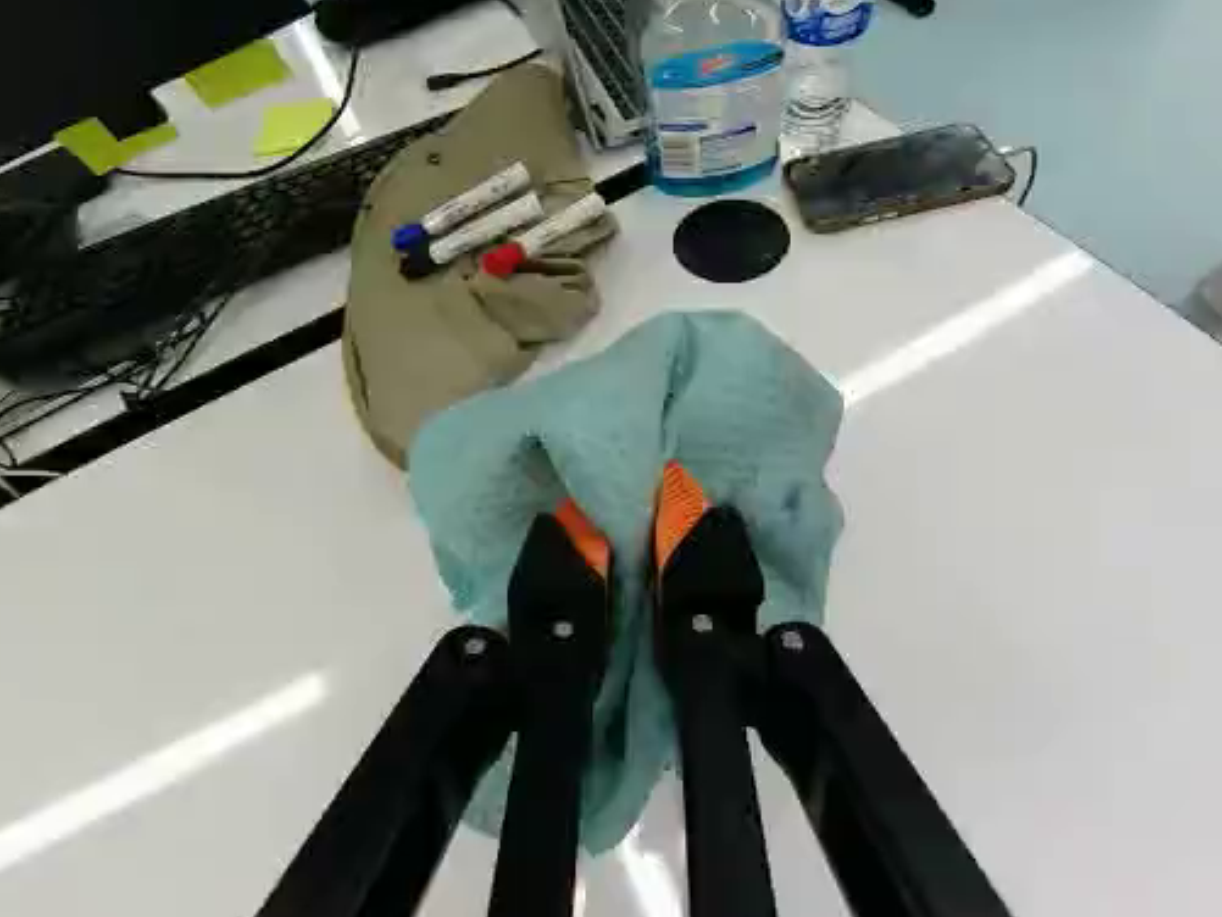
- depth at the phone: 45.5 cm
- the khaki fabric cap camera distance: 41.4 cm
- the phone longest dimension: 16.4 cm
